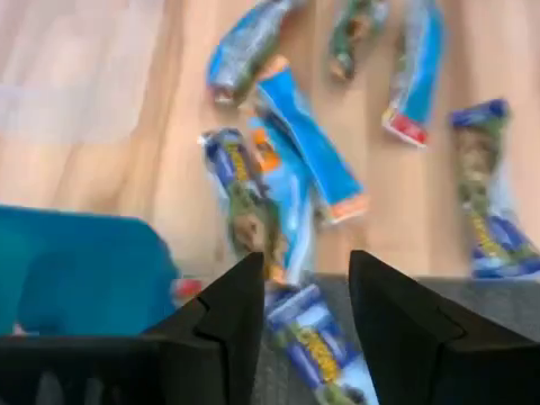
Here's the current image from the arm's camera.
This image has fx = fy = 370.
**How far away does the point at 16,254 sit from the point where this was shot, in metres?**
Relative to the camera, the point at 16,254 sits at a depth of 0.242m.

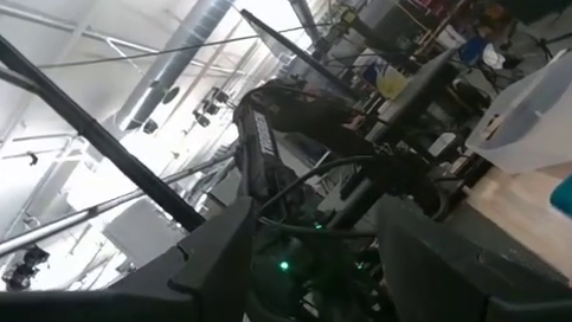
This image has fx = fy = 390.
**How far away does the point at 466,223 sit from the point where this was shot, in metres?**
Relative to the camera, the point at 466,223 sits at a depth of 0.638m.

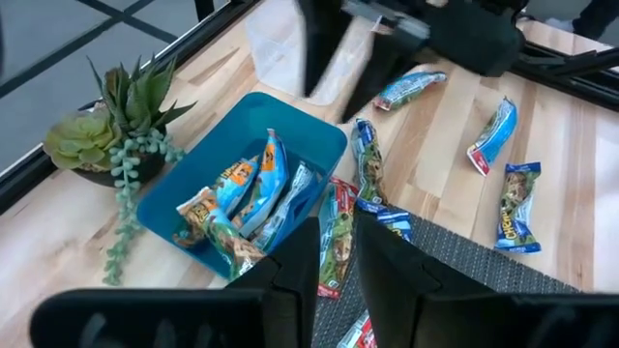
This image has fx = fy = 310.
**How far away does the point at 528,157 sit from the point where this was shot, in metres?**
Relative to the camera, the point at 528,157 sits at a depth of 0.423m.

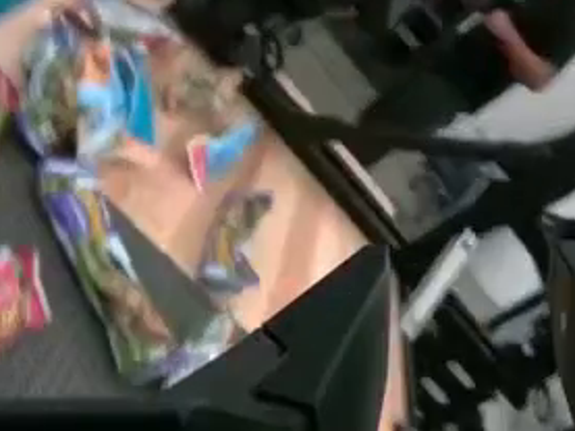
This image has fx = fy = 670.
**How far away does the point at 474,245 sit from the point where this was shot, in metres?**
Relative to the camera, the point at 474,245 sits at a depth of 0.802m.

